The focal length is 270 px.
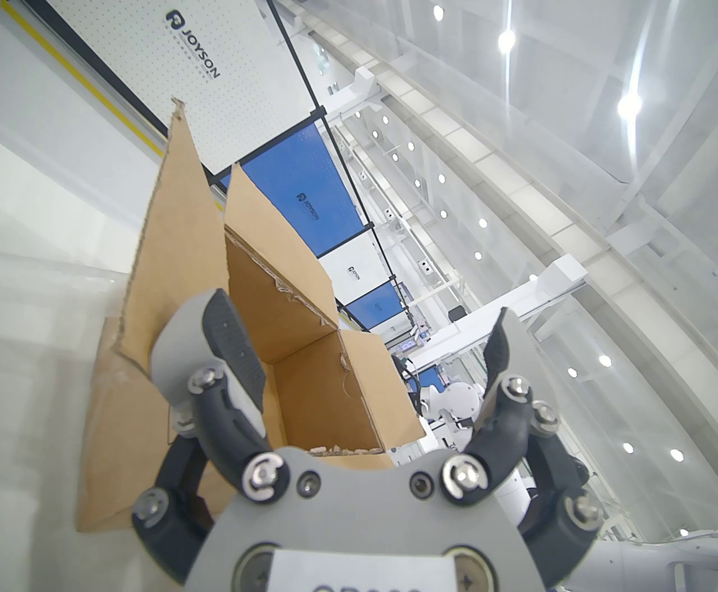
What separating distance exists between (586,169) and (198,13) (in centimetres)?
639.3

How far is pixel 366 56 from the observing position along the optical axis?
834.9 cm

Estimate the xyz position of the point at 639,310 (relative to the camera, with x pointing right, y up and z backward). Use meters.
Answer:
(5.139, -0.277, -4.700)

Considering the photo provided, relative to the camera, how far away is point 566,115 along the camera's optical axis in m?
4.694

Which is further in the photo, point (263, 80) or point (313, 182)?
point (313, 182)

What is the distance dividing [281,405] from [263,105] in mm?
2216

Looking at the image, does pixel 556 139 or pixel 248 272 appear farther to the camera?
pixel 556 139

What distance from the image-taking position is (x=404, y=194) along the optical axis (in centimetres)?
904.7

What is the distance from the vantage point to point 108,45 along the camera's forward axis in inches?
52.43

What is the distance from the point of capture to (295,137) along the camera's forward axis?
2.165m

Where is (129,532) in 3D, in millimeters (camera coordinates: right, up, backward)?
(-193, -193, -196)

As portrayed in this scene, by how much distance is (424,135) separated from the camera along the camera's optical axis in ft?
25.432

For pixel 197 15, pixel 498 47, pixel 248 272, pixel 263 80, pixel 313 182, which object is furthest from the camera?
pixel 498 47

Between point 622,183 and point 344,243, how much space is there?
5.139 metres

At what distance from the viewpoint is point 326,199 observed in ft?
9.022

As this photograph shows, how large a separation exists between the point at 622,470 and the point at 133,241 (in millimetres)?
9796

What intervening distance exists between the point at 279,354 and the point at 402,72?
10.185 metres

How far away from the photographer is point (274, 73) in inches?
69.58

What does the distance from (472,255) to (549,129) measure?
375.6 centimetres

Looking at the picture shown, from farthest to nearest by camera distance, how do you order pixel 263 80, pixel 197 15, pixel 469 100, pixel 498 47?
pixel 469 100
pixel 498 47
pixel 263 80
pixel 197 15

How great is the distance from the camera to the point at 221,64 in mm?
1629

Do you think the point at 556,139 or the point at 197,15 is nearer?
the point at 197,15

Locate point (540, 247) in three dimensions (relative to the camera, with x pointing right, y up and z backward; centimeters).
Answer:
(405.0, 113.2, -611.8)
